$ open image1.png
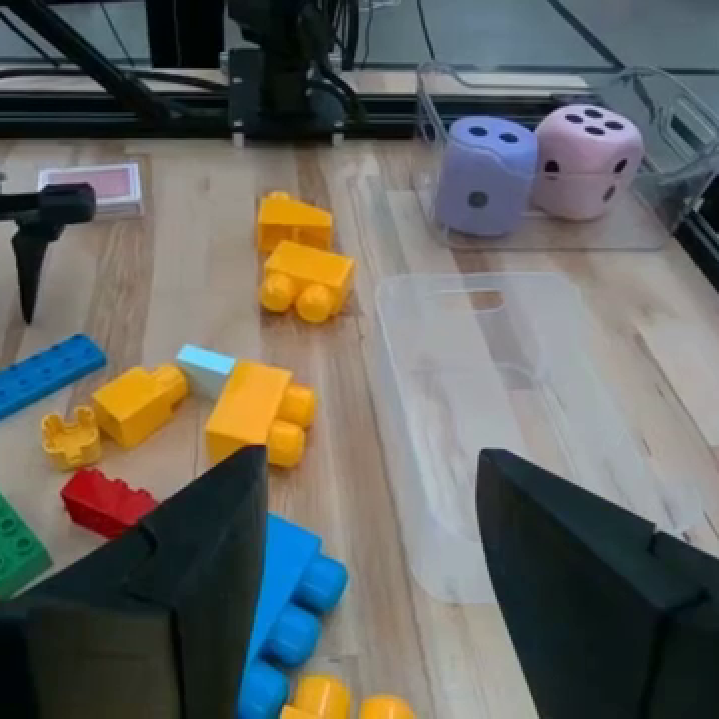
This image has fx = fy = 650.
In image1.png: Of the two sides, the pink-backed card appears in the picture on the left.
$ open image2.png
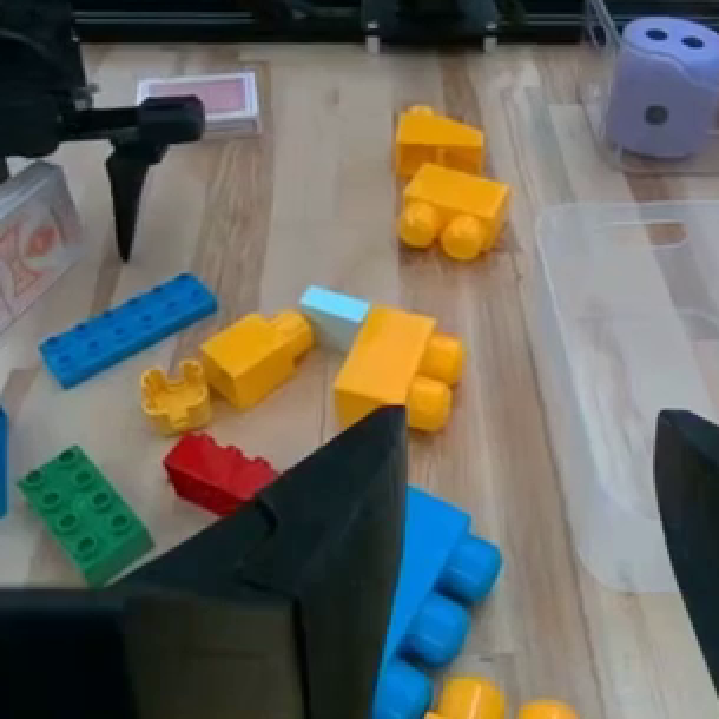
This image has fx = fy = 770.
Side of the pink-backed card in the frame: left.
